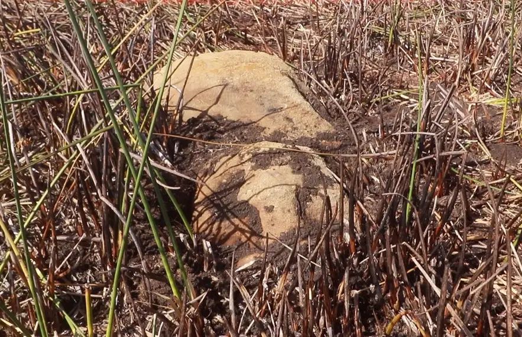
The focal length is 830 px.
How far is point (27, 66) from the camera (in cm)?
125.3
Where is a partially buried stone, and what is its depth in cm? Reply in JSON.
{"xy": [244, 94], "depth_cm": 119.6}
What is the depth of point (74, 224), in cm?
100.8
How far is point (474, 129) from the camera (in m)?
1.178
